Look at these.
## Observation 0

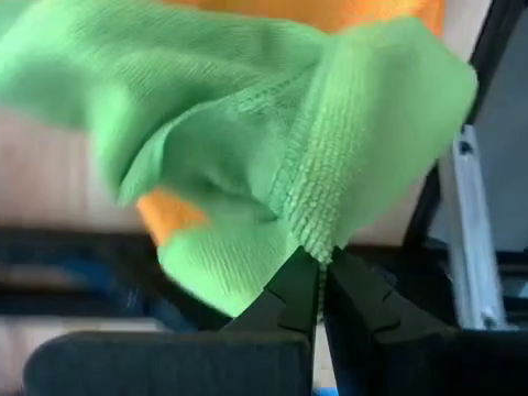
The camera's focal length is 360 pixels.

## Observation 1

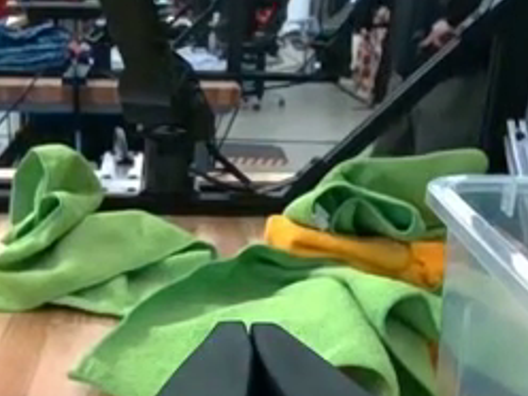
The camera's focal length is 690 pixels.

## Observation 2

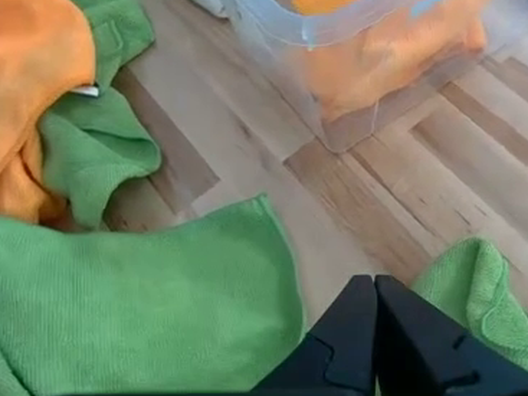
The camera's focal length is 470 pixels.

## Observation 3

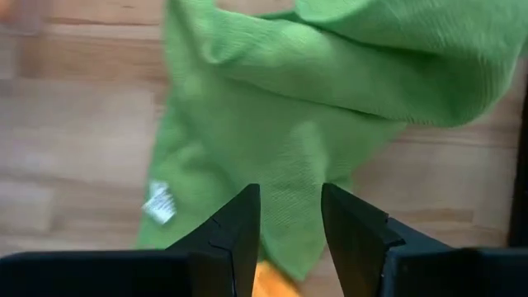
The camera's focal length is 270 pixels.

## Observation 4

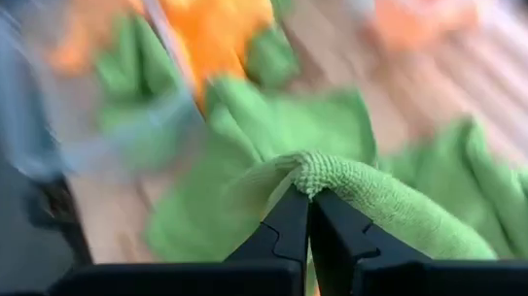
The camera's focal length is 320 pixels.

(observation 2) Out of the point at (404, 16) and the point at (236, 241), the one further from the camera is the point at (236, 241).
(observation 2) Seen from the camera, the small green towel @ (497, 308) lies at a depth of 24 cm.
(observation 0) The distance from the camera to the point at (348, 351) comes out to 7 cm.
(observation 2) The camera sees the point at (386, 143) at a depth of 35 cm.
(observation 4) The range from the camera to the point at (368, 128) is 42 cm.
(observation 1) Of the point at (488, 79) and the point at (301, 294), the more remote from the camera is the point at (488, 79).
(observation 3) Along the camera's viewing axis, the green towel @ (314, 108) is 14 cm out.
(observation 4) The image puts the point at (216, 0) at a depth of 49 cm.
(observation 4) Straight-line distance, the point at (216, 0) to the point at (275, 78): 17 cm.
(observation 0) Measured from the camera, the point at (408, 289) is 25 cm away.
